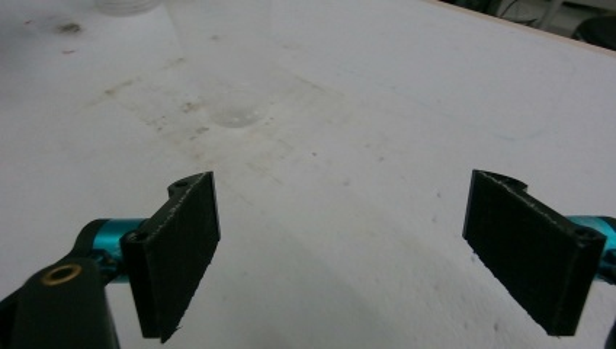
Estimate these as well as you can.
**Question:** Tell me the distance between the camera and the spot at (597, 310). Answer in centimetres.
**Answer:** about 14.8 centimetres

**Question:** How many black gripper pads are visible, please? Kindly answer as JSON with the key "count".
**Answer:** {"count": 2}

**Question:** Range to the spot seen at (237, 112)? Answer in centimetres.
**Answer:** about 24.0 centimetres

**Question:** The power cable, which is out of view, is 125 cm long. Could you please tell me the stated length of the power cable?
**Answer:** 125 cm

**Question:** Ranking the spot at (151, 259) and the spot at (422, 117) by distance from the camera, which comes out farther?
**Answer:** the spot at (422, 117)

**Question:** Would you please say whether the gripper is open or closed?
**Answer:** Open

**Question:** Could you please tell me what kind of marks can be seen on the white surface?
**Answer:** Brownish stains and specks

